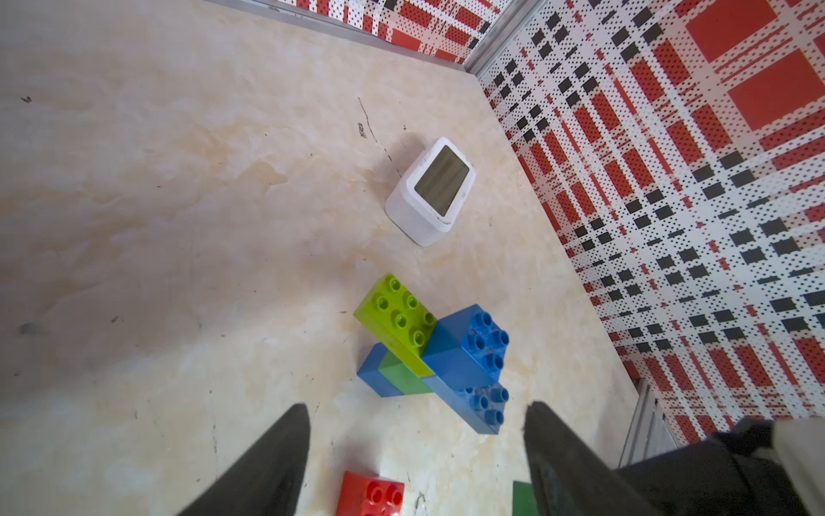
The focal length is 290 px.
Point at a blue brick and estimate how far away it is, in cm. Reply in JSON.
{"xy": [468, 342], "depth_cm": 16.3}
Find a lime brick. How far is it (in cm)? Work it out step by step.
Position in the image: (391, 312)
Edge pixels: (386, 347), (425, 307)
Size in pixels = sqrt((425 - 386)^2 + (347 - 307)^2) = 56 px
Physical size ≈ 3.5 cm
Distance from the camera = focal length * physical size / size in pixels = 290 * 3.5 / 56 = 18.1 cm
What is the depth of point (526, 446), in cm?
9.6
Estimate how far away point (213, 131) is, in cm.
25.9
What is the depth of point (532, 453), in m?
0.090
